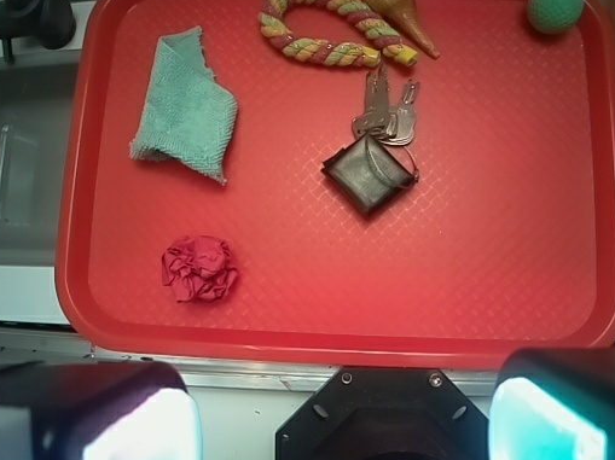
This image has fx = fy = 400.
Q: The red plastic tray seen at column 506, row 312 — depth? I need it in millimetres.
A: 286 millimetres.
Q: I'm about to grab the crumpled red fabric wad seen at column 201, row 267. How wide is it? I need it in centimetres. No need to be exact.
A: That'd be about 5 centimetres.
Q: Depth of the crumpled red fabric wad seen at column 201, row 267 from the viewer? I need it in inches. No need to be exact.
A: 10 inches.
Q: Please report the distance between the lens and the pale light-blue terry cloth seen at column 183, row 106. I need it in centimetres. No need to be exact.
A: Somewhere near 30 centimetres.
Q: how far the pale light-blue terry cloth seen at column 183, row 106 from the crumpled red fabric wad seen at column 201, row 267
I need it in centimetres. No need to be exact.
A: It comes to 13 centimetres.
